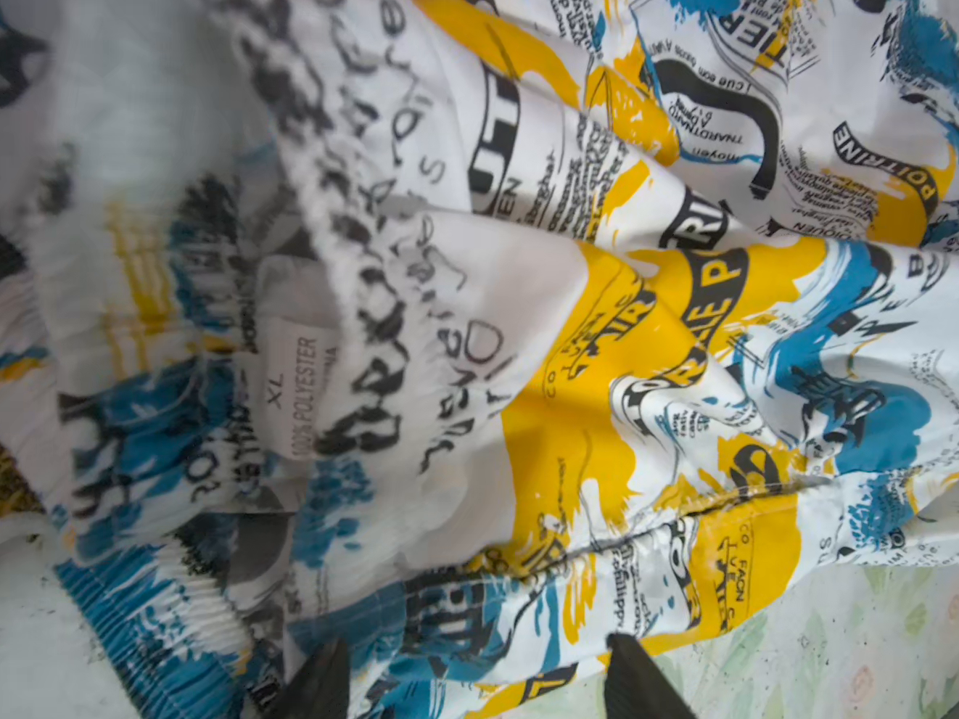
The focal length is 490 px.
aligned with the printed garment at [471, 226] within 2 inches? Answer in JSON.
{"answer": false}
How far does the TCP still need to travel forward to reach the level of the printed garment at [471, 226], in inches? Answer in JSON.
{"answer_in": 1.5}
